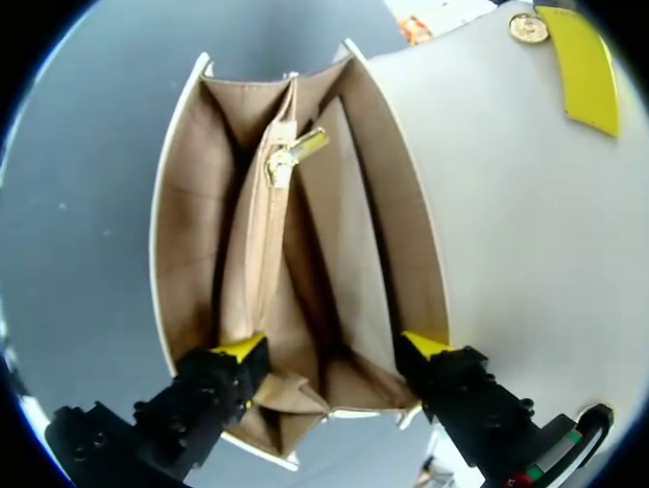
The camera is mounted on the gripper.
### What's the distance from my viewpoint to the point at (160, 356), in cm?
11.8 centimetres

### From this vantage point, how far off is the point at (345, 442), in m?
0.223 metres

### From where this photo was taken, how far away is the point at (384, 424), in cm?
27.2 centimetres

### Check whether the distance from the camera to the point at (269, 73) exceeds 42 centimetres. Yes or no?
no

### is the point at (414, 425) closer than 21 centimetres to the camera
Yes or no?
no

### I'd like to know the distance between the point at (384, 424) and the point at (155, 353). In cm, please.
35.5 centimetres

